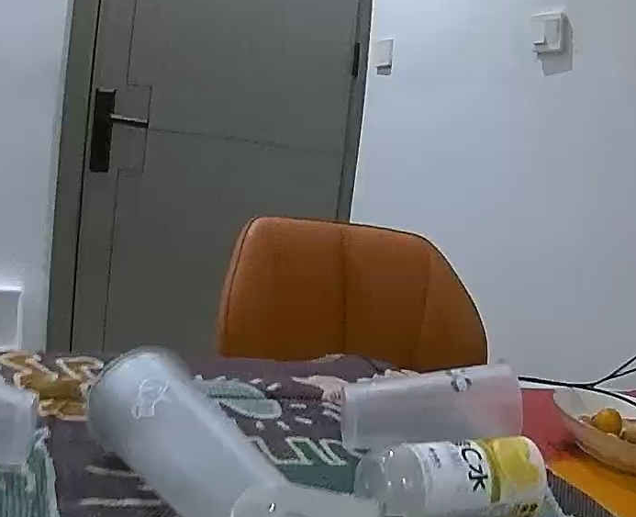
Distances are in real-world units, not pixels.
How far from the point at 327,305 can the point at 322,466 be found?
0.554 metres

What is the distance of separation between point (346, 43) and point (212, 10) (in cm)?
41.9

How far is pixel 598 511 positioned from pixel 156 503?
12.99 inches

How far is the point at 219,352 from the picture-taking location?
0.918 meters

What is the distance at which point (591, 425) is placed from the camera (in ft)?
2.263

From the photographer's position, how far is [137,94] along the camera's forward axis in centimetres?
178.1

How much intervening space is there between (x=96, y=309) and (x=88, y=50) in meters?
0.720

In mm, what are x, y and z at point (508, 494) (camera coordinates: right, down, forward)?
(133, 149, 425)

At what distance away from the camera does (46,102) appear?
1.680 metres

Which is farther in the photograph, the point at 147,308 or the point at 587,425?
the point at 147,308

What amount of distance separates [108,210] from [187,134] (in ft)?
1.003

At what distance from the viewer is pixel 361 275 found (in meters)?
1.105

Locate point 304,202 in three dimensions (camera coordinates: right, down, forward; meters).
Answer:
(-0.038, -0.166, 2.033)

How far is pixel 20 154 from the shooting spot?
1.671m

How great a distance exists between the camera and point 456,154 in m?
1.609

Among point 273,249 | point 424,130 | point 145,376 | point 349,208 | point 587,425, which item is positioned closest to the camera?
point 145,376

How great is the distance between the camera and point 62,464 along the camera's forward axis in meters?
0.430

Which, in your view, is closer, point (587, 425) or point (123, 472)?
point (123, 472)

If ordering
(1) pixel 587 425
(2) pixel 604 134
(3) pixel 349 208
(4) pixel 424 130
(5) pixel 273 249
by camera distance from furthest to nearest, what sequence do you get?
(3) pixel 349 208 → (4) pixel 424 130 → (2) pixel 604 134 → (5) pixel 273 249 → (1) pixel 587 425

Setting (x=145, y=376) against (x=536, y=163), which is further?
(x=536, y=163)

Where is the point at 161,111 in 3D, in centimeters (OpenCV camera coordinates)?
(-41.5, -41.0, 181.6)

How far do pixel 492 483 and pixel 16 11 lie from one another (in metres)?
1.685

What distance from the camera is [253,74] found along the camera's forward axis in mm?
1911
